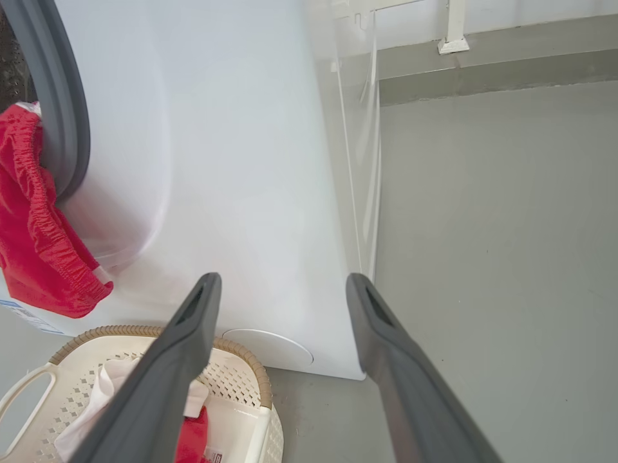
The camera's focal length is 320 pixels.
[request] How far off is point x=551, y=22 from whoever took this picture? Use centimetres.
[reply] 86.0 centimeters, roughly.
[request] Please determine how far apart point x=551, y=22 and point x=51, y=20 are. Use centimetres.
[reply] Roughly 113.5 centimeters.
[request] In this picture, how far from the camera is point x=591, y=134? Use centimetres.
[reply] It's roughly 63.3 centimeters from the lens.
[request] Say how far point x=3, y=85 is from point x=73, y=432. Use centimetres.
[reply] Looks like 48.6 centimeters.
[request] Looking at this photo, what's the depth of point x=96, y=404? Use centimetres.
[reply] Estimated at 32.7 centimeters.
[request] Find the distance between point x=3, y=85 and the camera. Use centimetres.
[reply] Estimated at 39.8 centimeters.
[request] Report the depth value at point x=51, y=20. Use centimetres.
[reply] Estimated at 14.6 centimeters.
[request] Point x=73, y=432 — depth? Use centimetres.
[reply] 31.9 centimeters, roughly.
